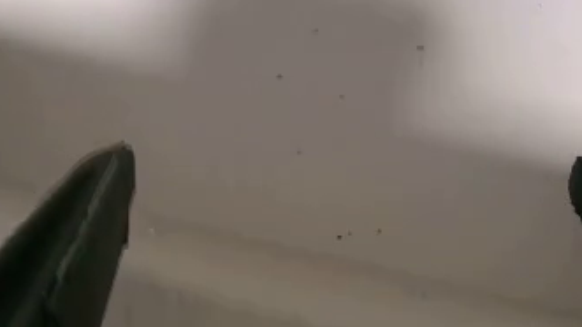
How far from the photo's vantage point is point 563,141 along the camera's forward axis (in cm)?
25.8

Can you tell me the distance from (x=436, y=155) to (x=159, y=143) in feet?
0.42

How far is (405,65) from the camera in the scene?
10.31 inches

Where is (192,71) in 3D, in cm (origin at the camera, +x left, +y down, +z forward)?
(4.4, -4.2, 26.7)

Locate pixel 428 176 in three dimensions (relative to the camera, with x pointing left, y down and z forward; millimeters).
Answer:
(-63, 6, 263)

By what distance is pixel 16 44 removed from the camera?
272 mm

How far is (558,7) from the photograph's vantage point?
0.847 ft

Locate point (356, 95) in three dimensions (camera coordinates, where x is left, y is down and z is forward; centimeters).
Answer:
(-3.0, -3.1, 26.3)

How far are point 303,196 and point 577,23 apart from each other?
14.7 centimetres

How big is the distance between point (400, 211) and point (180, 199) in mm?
102

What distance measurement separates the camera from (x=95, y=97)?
0.27 m

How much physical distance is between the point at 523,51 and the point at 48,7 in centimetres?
21.7

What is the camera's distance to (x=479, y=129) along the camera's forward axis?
10.25 inches

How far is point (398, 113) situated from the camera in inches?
10.34

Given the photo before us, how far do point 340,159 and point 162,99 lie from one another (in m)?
0.09

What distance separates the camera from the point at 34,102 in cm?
27.3

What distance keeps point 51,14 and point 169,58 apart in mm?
57

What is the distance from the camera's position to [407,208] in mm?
264
